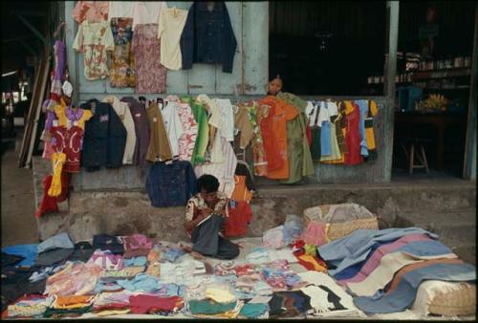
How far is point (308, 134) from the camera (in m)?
5.988
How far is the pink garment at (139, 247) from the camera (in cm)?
531.2
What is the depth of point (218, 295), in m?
4.066
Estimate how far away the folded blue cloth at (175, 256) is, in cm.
509.6
